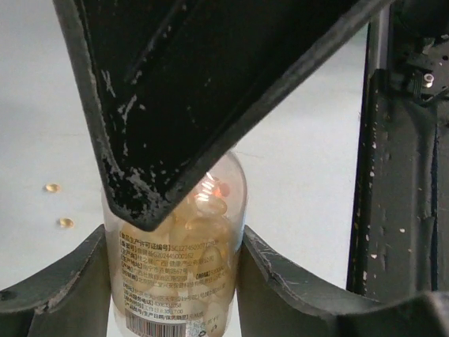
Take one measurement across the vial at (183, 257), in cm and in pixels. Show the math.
True span ≈ 4.3 cm
Endpoints: (109, 264), (238, 252)
Span in pixels = √((238 - 109)² + (264 - 252)²) = 130 px
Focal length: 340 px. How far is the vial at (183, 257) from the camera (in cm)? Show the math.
Distance = focal length × true span / span in pixels = 340 × 4.3 / 130 = 11.2 cm
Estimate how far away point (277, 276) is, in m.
0.089
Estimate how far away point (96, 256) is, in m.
0.107
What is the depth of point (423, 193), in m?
0.329
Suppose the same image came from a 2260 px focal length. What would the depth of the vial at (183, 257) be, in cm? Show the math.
Distance = focal length × true span / span in pixels = 2260 × 4.3 / 130 = 74.8 cm
